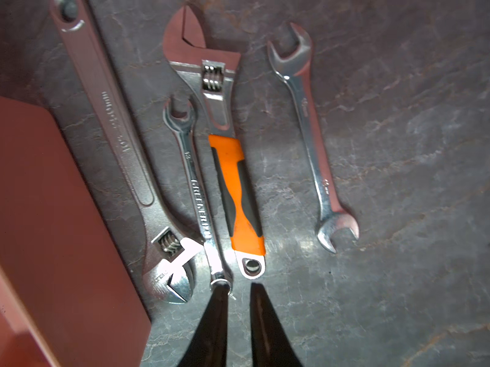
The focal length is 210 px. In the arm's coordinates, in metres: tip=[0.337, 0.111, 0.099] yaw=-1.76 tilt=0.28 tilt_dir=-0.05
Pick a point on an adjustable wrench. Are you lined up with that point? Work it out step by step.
Adjustable wrench: pixel (171, 242)
Where the gripper would land: (241, 228)
Gap right in the picture ≈ -0.060 m
Gap up in the picture ≈ -0.015 m
Picture right, in the arm's axes = (cos(yaw), sin(yaw)) = (cos(-1.76), sin(-1.76)) = (-0.188, -0.982)
Picture up, in the arm's axes = (-sin(yaw), cos(yaw)) = (0.982, -0.188)
Move = gap right × picture right + gap up × picture up = -0.060 × (-0.188, -0.982) + (-0.015) × (0.982, -0.188) = (-0.003, 0.062) m
Goal = tip + move = (0.337, 0.111) + (-0.003, 0.062) = (0.334, 0.173) m
Length of the move = √((-0.003)² + 0.062²) = 0.062 m
Lined up (within 0.02 m)? 0.062 ≥ 0.02, so no
